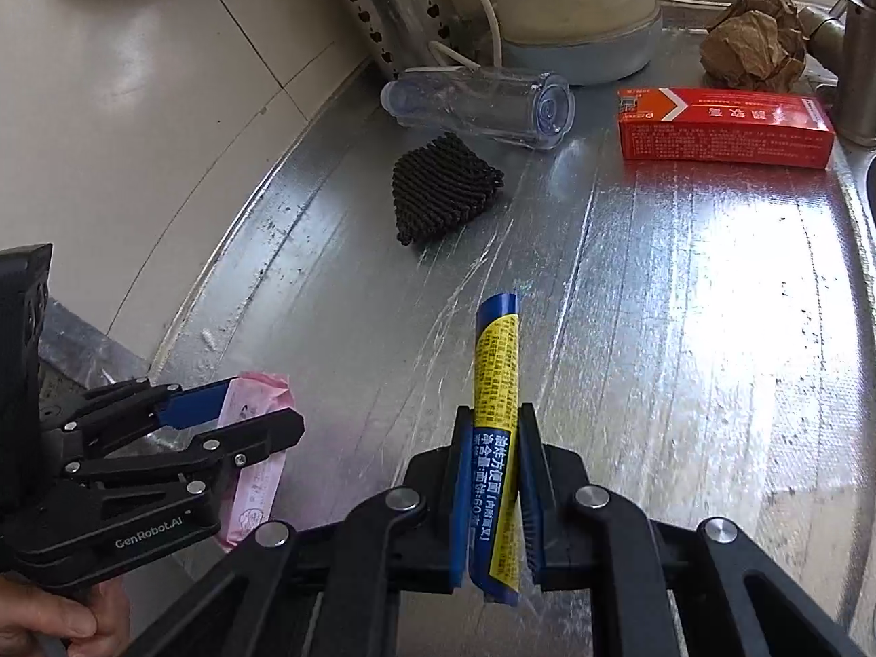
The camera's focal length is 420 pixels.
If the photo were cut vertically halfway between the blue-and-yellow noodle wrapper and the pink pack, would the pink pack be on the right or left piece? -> left
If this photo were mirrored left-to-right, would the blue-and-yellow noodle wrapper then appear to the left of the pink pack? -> yes
